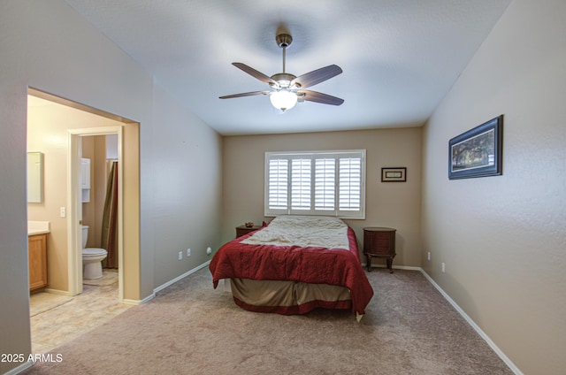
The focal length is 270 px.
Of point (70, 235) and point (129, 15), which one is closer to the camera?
point (129, 15)

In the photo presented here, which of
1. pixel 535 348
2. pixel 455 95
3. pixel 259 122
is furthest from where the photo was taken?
pixel 259 122

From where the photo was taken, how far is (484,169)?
2.48m

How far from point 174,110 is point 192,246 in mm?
2157

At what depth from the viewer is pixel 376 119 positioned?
4.46 metres

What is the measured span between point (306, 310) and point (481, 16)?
3.13 m

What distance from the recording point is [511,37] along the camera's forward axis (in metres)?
2.07

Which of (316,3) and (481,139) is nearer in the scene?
(316,3)

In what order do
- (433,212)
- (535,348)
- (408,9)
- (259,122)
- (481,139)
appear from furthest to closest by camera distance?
1. (259,122)
2. (433,212)
3. (481,139)
4. (408,9)
5. (535,348)

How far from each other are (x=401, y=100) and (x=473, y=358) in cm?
303

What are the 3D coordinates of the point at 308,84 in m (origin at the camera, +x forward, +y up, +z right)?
(2.35, 0.90, 0.22)

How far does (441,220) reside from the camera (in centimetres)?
365

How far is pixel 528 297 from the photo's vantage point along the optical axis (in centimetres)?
189

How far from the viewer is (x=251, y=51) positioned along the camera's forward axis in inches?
108

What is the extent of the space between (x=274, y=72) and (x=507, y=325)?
322 cm

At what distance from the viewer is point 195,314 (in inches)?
116

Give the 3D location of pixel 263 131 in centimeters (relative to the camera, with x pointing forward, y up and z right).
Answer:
(518, 108, -37)

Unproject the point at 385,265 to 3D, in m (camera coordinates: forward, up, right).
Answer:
(4.80, -1.40, 1.83)

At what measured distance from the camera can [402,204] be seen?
4.76m

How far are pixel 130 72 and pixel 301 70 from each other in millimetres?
1916

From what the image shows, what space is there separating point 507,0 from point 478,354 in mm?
2821

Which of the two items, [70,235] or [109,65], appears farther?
[70,235]

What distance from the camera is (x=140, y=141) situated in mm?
3174
